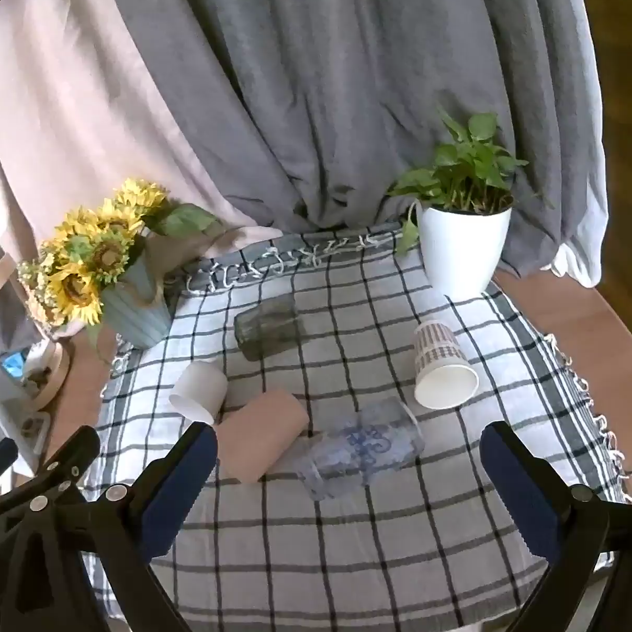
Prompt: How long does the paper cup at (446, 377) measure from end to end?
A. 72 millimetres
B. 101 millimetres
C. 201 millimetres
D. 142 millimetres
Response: B

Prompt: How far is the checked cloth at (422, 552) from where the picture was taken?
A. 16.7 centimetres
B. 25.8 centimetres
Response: B

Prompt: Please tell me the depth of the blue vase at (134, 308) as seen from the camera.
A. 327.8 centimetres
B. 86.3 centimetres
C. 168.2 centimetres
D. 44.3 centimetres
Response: D

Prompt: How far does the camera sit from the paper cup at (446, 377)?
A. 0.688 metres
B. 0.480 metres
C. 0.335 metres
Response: C

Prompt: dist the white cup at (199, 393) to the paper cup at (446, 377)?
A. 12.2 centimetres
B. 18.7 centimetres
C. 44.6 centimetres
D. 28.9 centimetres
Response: D

